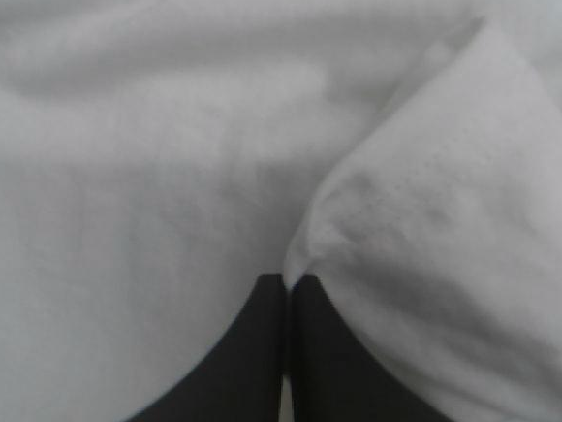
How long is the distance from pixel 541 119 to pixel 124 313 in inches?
5.28

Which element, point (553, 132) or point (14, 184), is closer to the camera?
point (553, 132)

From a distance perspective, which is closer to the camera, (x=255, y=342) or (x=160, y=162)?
(x=255, y=342)

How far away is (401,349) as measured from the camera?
0.12 m

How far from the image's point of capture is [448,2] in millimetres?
113

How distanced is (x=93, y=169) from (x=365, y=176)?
85 mm

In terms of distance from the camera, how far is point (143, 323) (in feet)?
0.52

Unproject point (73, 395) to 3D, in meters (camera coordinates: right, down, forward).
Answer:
(-0.073, 0.064, 0.174)

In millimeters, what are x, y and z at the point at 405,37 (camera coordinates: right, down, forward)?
(31, -44, 118)

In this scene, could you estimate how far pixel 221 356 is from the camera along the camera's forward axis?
8.3cm

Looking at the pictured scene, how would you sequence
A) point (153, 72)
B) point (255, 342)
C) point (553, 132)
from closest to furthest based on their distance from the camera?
point (255, 342) → point (553, 132) → point (153, 72)

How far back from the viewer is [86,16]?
0.449ft

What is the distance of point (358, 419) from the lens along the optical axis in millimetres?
65

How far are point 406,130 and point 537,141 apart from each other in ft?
0.10

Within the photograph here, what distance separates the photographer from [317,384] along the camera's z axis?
75 mm

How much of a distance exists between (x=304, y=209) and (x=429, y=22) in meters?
0.06

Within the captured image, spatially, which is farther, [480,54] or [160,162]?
[160,162]

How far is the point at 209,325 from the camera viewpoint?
154 millimetres

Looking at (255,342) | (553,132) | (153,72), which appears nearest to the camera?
(255,342)

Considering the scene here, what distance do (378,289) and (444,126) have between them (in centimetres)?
4.4

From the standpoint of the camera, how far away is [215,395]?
0.07 m

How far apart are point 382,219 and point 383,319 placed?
0.03 m

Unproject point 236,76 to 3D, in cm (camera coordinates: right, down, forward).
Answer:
(-1.2, -3.7, 13.1)
